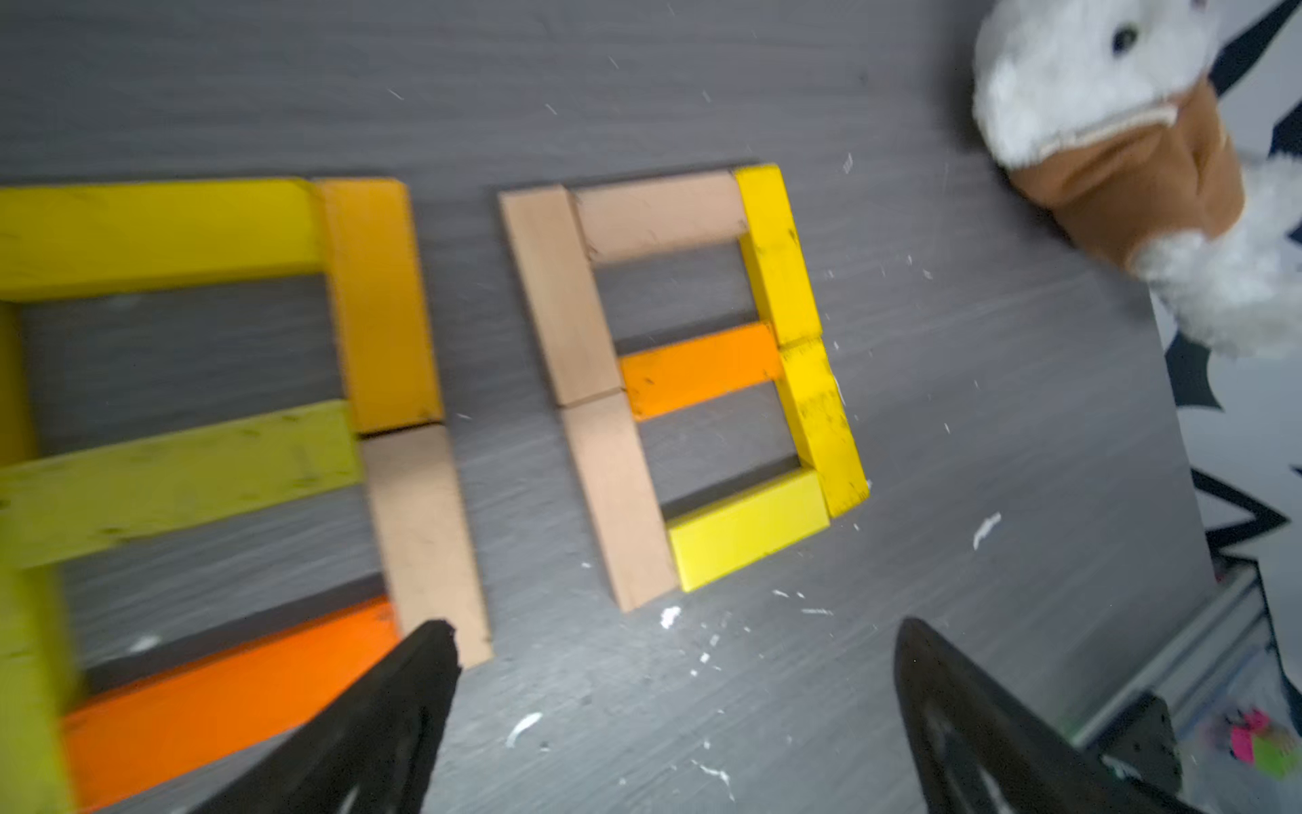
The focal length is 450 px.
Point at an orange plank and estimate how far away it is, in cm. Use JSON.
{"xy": [694, 371], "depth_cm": 22.5}
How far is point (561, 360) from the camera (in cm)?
19.8
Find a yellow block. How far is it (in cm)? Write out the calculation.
Position in the image: (770, 515)
Edge pixels: (733, 496), (761, 557)
Apparent size = √((761 − 733)² + (557 − 496)²) = 67 px
Actual size ≈ 3.3 cm
Distance = focal length × actual size ÷ apparent size = 450 × 3.3 ÷ 67 = 22.2 cm
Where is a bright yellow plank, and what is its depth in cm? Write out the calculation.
Position in the image: (142, 498)
Edge pixels: (165, 435), (184, 527)
Apparent size = √((184 − 165)² + (527 − 435)²) = 94 px
Actual size ≈ 2.9 cm
Distance = focal length × actual size ÷ apparent size = 450 × 2.9 ÷ 94 = 13.9 cm
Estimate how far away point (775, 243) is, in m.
0.247
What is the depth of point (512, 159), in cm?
21.2
